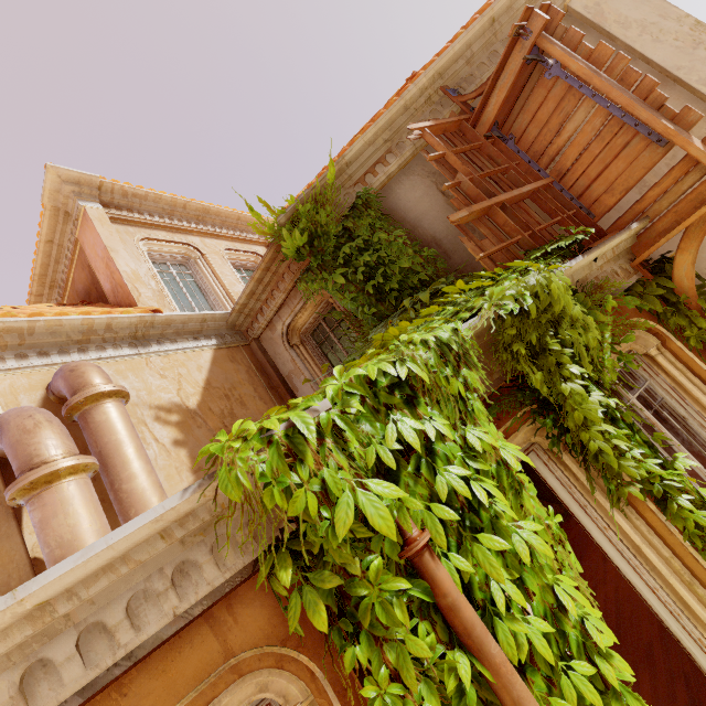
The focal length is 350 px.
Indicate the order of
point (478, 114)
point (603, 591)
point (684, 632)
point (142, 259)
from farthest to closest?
1. point (142, 259)
2. point (603, 591)
3. point (478, 114)
4. point (684, 632)

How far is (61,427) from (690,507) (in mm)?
6105

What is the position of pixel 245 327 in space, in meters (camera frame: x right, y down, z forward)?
(-2.43, -0.59, 7.98)

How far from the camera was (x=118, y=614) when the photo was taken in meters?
1.91

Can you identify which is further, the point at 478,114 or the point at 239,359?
the point at 239,359

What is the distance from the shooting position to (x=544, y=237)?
4684 millimetres

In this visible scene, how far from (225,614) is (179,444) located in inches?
156

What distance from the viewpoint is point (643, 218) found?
4426 mm

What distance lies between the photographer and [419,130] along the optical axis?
5.09 metres

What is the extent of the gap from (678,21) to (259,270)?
7271 millimetres

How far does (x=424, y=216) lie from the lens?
599 cm

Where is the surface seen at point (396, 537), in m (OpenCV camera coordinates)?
(0.25, 1.07, 2.04)

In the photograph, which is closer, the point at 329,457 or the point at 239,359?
the point at 329,457

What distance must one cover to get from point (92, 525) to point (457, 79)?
25.6ft

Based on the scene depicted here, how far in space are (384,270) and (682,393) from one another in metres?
4.26

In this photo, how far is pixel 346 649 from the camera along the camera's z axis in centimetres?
184

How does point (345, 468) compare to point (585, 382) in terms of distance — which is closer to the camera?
point (345, 468)

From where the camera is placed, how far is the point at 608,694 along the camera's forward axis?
2162 mm

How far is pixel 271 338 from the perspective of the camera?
777 cm

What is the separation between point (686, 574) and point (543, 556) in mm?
1825

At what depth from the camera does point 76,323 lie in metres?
5.41

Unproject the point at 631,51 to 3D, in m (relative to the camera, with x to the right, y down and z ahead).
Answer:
(4.03, -4.37, 5.11)

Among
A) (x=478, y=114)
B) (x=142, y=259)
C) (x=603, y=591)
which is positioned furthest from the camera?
(x=142, y=259)
